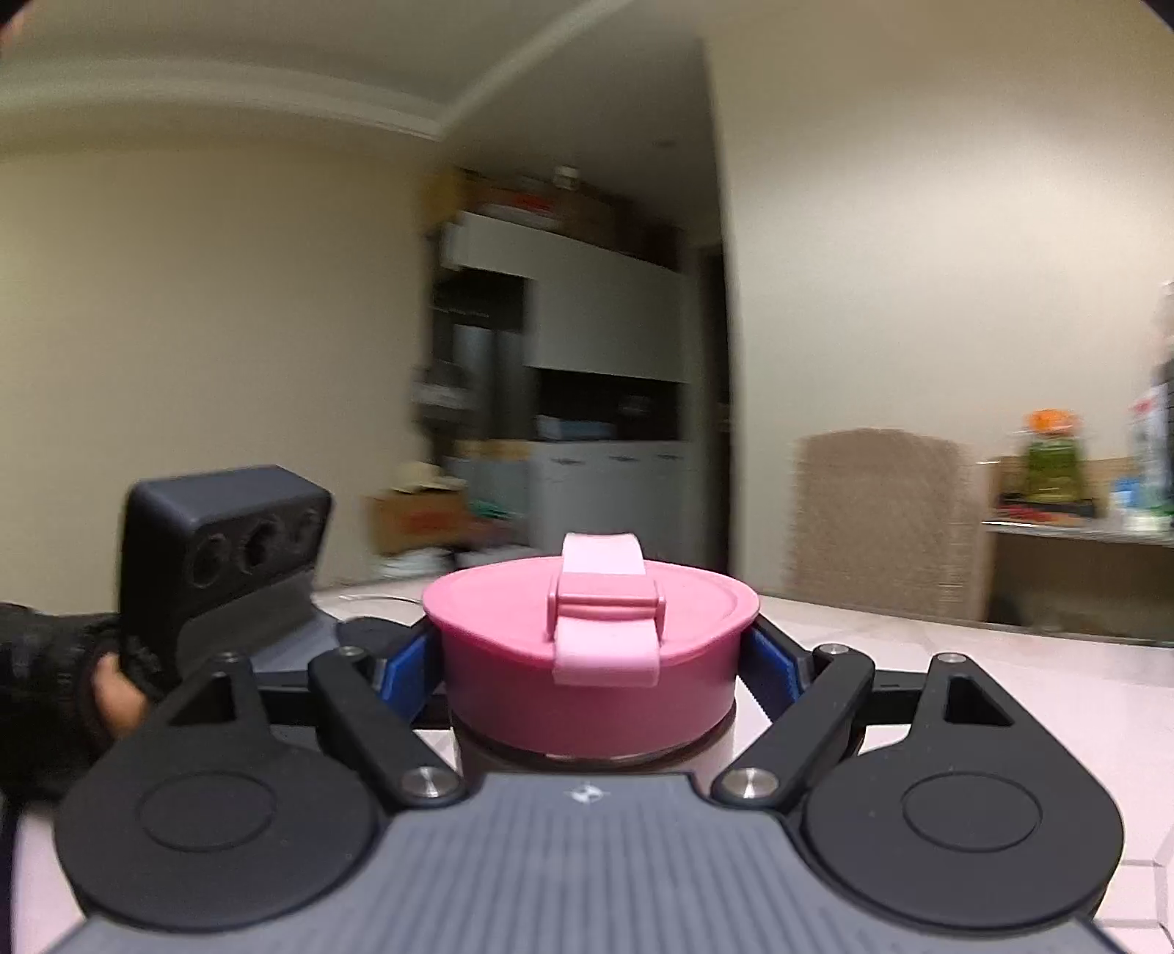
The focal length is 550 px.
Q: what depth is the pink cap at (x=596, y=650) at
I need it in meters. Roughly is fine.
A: 0.11 meters
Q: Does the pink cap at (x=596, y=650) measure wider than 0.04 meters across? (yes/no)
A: yes
